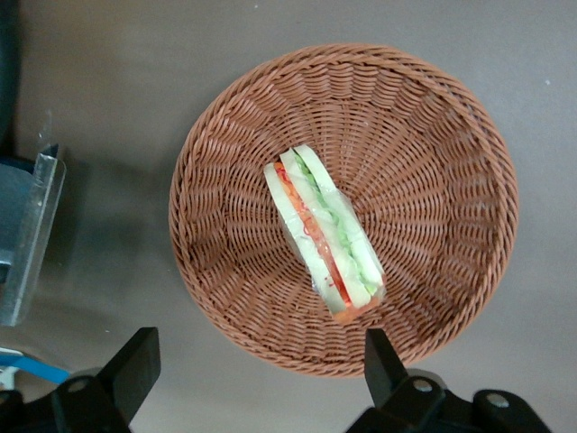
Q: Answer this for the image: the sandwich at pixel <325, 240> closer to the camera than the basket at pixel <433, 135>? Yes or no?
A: Yes
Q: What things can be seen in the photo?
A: A wicker basket with a sandwich in it, a grey surface, black gripper fingers, and parts of a clear plastic object and a blue item at the left edge.
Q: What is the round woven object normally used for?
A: It is normally used for holding or serving things such as food.
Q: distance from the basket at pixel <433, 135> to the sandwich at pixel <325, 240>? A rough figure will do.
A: 14 centimeters
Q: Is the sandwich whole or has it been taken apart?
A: The sandwich is still together, with its filling between the slices of bread.
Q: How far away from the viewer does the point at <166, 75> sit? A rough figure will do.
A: 33 centimeters
